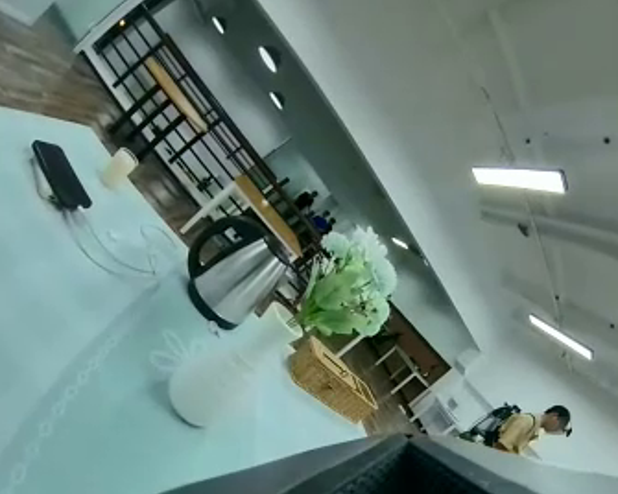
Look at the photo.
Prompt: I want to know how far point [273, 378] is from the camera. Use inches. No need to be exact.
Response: 25 in.

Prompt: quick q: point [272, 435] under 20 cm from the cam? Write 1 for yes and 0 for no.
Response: 0

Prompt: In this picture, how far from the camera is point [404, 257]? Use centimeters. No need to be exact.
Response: 546 cm.

